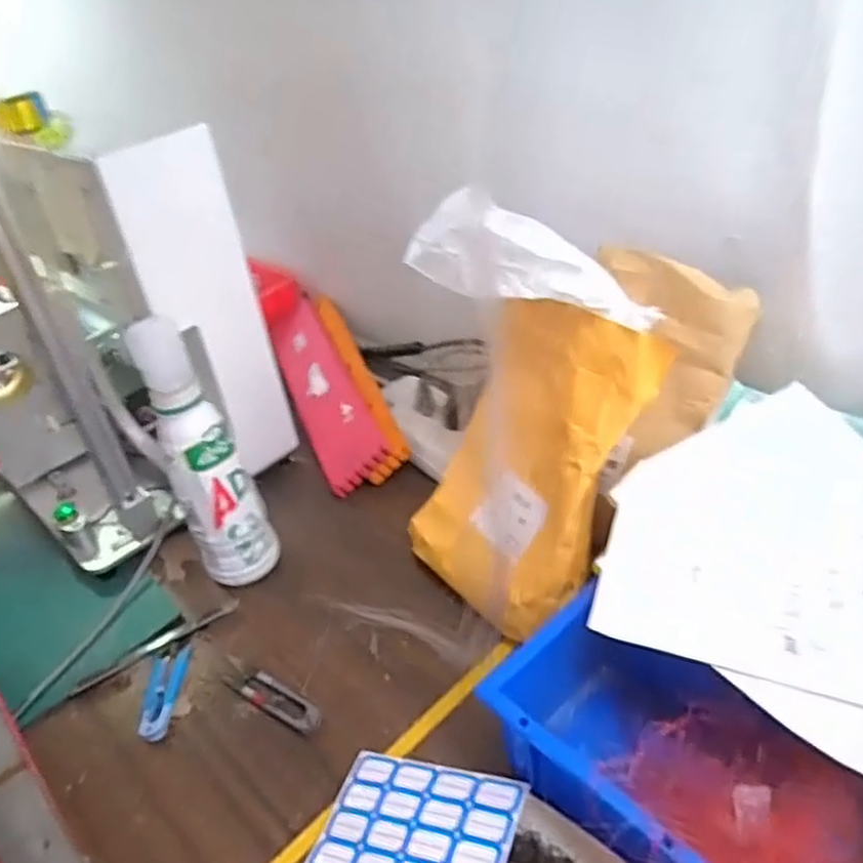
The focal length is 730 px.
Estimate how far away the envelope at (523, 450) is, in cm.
53.0
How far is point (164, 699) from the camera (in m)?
0.56
